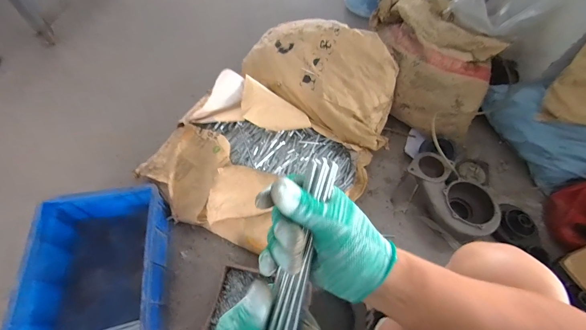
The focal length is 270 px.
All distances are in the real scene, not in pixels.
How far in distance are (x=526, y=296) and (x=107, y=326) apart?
33.92 inches

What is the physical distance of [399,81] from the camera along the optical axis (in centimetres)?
92.5

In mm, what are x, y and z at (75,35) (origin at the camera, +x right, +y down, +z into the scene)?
(-936, -559, 1180)

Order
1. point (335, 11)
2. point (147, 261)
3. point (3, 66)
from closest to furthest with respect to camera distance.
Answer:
point (147, 261) → point (3, 66) → point (335, 11)

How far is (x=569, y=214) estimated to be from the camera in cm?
84.2

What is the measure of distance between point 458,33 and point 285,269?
3.246 feet

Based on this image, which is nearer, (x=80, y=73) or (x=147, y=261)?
(x=147, y=261)

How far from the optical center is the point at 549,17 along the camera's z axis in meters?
0.908

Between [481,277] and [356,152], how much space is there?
59.6cm

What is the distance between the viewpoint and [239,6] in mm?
1215

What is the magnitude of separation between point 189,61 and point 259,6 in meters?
0.411

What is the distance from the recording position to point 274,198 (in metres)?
0.226

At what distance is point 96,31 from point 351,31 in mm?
1154

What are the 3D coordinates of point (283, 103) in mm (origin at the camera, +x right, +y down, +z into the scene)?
(-28, -192, 852)

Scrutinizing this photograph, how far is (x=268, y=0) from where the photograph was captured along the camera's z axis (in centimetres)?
120.6

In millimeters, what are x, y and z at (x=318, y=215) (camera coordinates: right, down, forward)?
(21, 43, 232)

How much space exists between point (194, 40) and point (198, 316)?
116.9cm

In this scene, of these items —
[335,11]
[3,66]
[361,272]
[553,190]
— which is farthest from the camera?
[335,11]

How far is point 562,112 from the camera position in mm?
809

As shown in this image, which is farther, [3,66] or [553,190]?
[3,66]

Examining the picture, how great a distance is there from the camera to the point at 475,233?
28.84 inches

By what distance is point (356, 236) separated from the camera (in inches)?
9.42

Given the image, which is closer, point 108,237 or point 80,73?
point 108,237
